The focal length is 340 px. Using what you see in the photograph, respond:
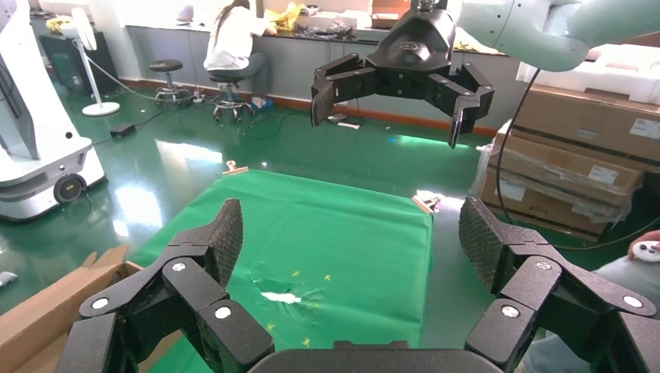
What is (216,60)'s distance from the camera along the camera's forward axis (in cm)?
326.0

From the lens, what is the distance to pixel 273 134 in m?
3.224

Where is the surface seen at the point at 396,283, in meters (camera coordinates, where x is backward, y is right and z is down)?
(-0.657, 0.127, 0.181)

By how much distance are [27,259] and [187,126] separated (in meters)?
1.890

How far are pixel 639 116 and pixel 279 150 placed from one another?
7.684 feet

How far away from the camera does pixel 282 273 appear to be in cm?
66.7

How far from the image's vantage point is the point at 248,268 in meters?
0.677

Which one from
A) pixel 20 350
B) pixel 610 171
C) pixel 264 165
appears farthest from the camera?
pixel 264 165

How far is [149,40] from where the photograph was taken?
4.098 meters

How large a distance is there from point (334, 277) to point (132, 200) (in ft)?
6.886

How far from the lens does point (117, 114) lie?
3569mm

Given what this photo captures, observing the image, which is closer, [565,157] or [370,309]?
[370,309]

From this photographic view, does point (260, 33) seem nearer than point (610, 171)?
No

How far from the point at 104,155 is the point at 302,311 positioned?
2899 mm

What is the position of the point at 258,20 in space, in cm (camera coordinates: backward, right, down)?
(-337.0, -72.9, -170.3)

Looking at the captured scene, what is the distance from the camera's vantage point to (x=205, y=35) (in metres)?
3.801

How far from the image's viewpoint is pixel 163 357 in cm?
51.7

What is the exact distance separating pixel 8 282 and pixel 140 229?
611 millimetres

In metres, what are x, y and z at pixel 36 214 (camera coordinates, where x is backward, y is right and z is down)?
(-2.017, -1.773, 0.147)

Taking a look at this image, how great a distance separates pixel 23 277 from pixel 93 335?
2.178 meters

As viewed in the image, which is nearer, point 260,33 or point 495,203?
point 495,203

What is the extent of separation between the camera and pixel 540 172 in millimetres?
1856

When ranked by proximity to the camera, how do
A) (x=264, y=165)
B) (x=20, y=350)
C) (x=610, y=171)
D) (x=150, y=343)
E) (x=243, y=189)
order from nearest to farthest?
(x=150, y=343)
(x=20, y=350)
(x=243, y=189)
(x=610, y=171)
(x=264, y=165)
